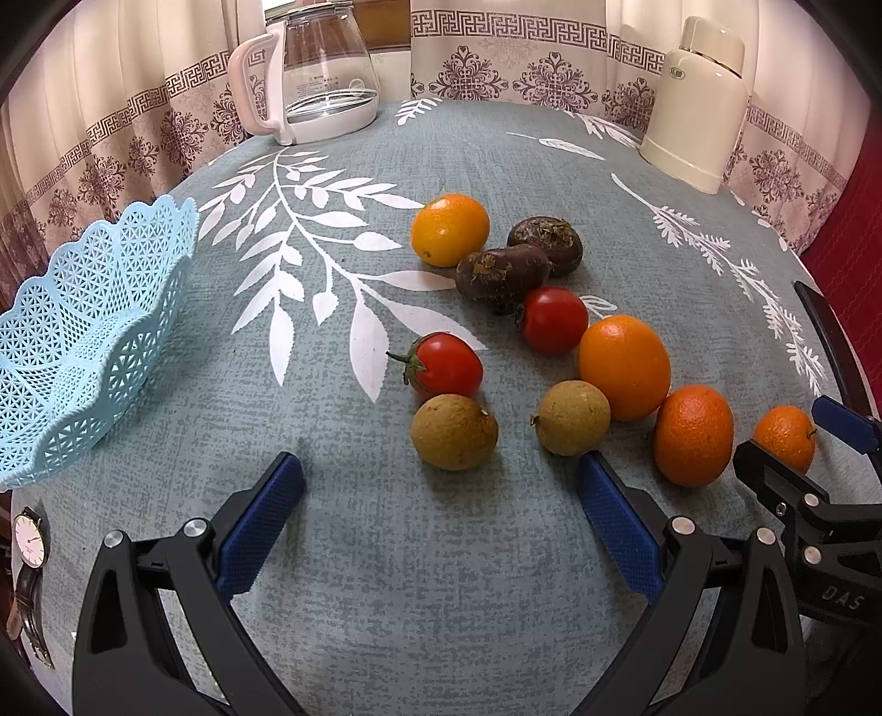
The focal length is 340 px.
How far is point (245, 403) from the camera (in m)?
0.126
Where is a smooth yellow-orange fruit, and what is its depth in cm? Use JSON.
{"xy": [451, 227], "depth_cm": 15.7}
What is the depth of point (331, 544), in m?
0.095
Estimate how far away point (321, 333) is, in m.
0.150
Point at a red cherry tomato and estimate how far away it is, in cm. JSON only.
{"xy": [555, 314], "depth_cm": 12.9}
